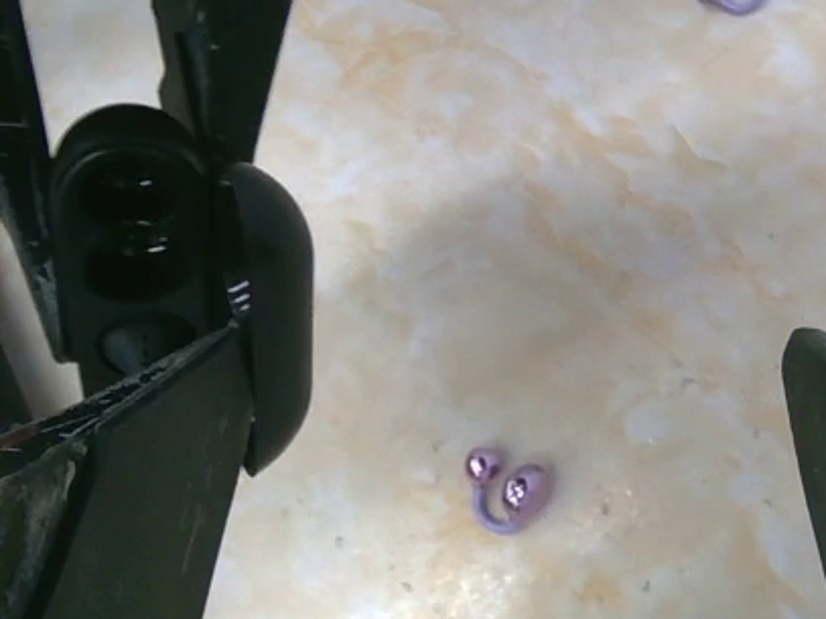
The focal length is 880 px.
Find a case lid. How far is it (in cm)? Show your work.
Pixel: (279, 293)
Edges: (240, 319), (313, 314)
Size in pixels = sqrt((313 - 240)**2 + (319 - 314)**2) = 73 px
Physical size ~ 1.4 cm
Depth = focal length * physical size / size in pixels = 880 * 1.4 / 73 = 16.9 cm
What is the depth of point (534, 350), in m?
0.313
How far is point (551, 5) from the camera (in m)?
0.370
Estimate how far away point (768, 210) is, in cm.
32.0
